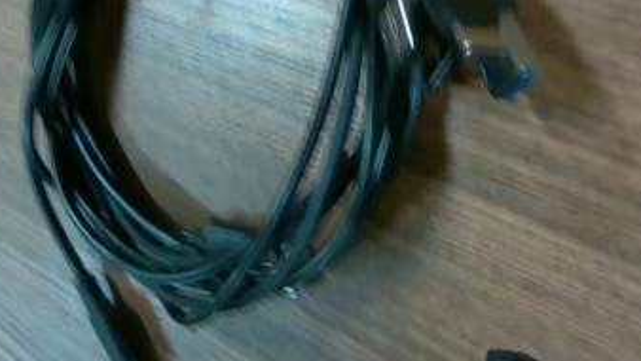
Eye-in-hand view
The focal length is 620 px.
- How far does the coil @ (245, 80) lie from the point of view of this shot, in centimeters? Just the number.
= 16.3
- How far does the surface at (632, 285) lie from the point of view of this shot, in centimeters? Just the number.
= 13.3
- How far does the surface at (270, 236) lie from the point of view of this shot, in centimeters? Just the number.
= 15.0
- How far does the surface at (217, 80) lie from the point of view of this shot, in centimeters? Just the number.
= 16.6
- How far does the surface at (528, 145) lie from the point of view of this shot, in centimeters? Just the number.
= 13.8
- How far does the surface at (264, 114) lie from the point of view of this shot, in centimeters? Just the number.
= 16.2
